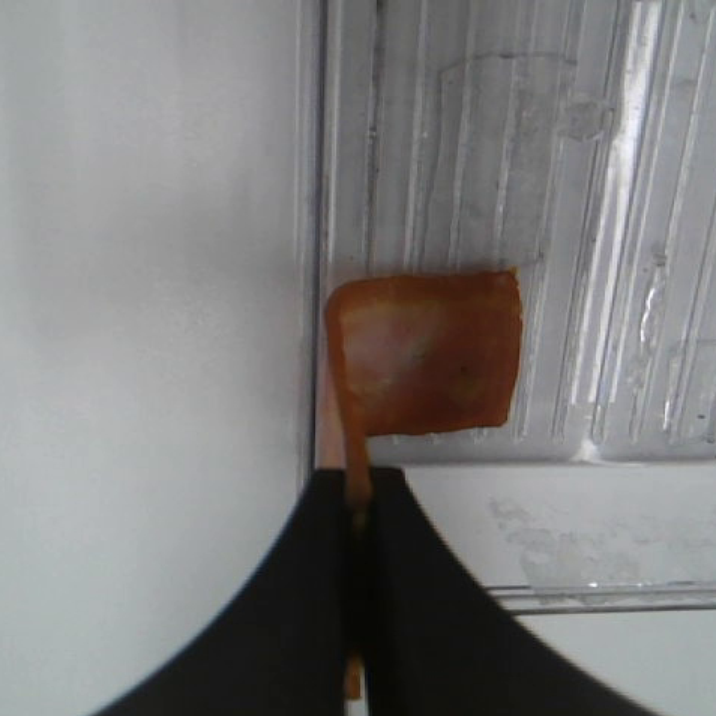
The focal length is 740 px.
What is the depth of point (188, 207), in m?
0.17
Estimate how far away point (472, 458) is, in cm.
20.4
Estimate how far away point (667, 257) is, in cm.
18.9
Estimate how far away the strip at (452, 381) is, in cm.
19.1
